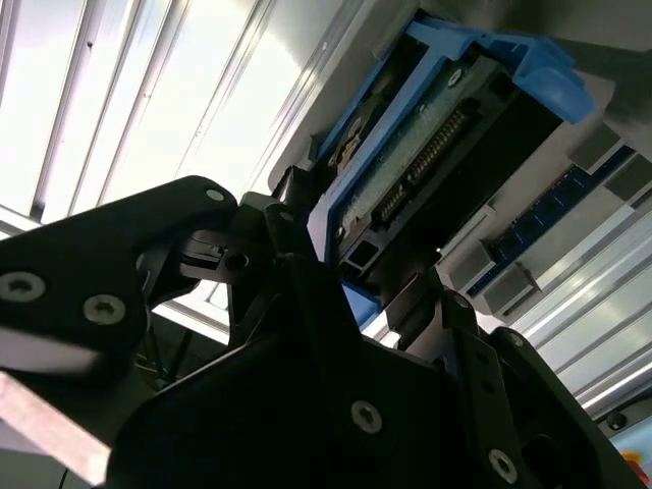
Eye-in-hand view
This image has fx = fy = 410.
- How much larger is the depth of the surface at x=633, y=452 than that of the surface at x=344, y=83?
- Roughly 124 mm farther from the camera.
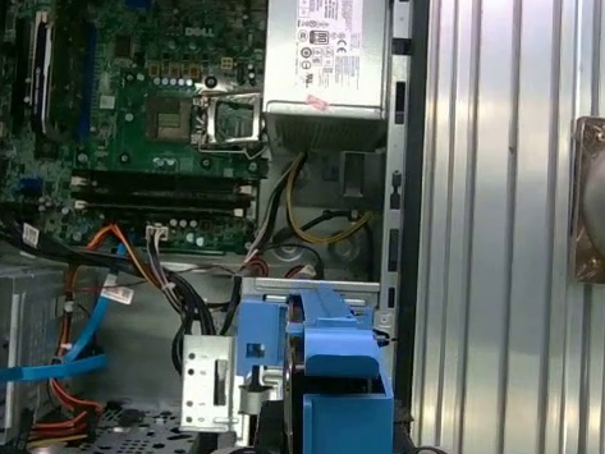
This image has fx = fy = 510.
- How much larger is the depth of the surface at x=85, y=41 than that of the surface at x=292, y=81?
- Roughly 121 mm farther from the camera.
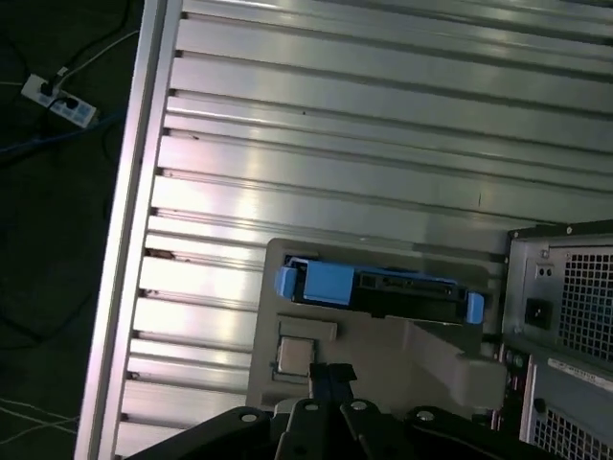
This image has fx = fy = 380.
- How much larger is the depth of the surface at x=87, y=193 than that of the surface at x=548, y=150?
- Roughly 810 mm farther from the camera.
